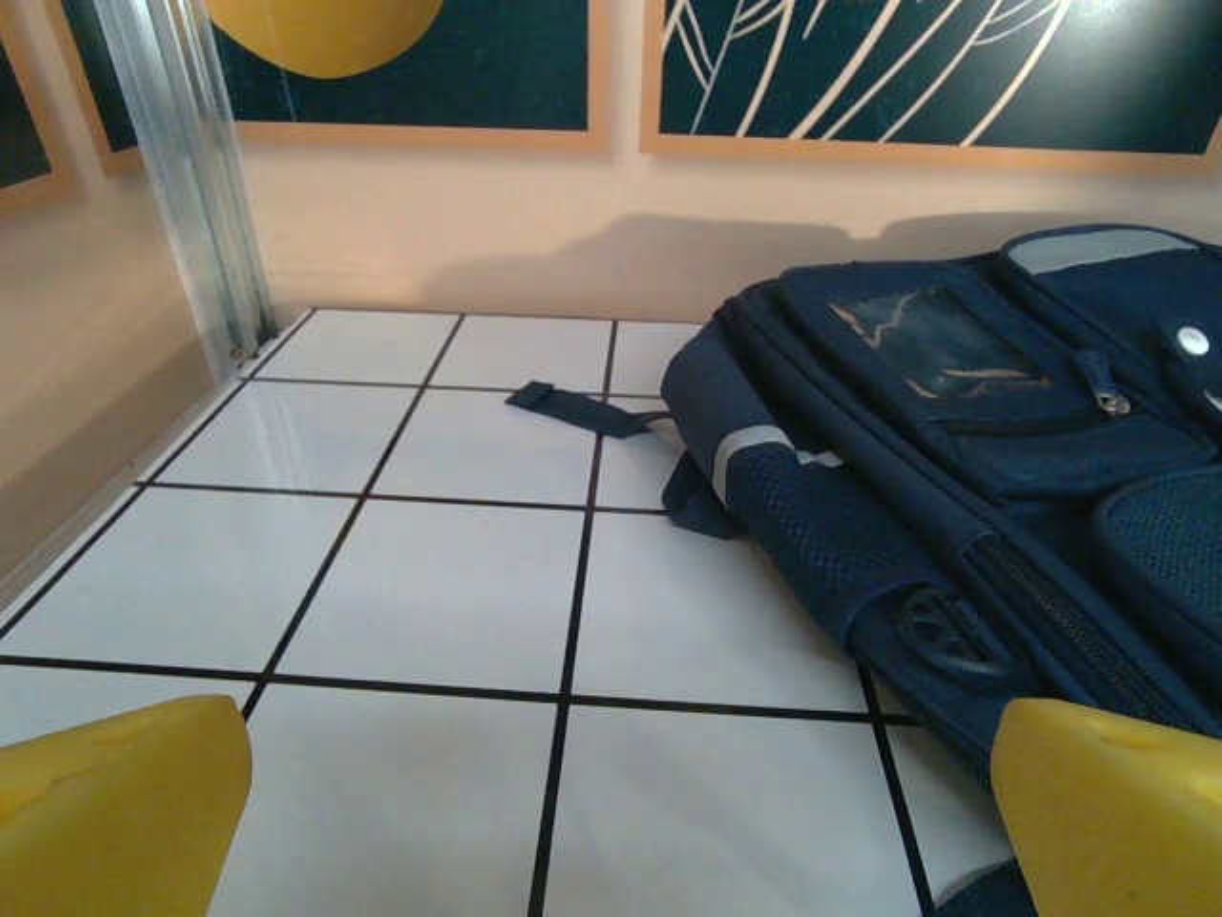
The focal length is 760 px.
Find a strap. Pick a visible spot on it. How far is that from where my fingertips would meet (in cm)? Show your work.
Where the fingertips would meet: at (618, 738), depth ≈ 9.4 cm
Strap: at (575, 409), depth ≈ 39.1 cm
Ahead = object depth − fingertip depth = 39.1 − 9.4 = 29.7 cm
Right of the fingertips ≈ -1.8 cm
Down from the fingertips ≈ -6.2 cm
Distance = √(ahead² + right² + down²) = √(29.7² + (-1.8)² + (-6.2)²) = 30.4 cm
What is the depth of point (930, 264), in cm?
38.9
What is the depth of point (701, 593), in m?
0.283
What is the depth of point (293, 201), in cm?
47.4
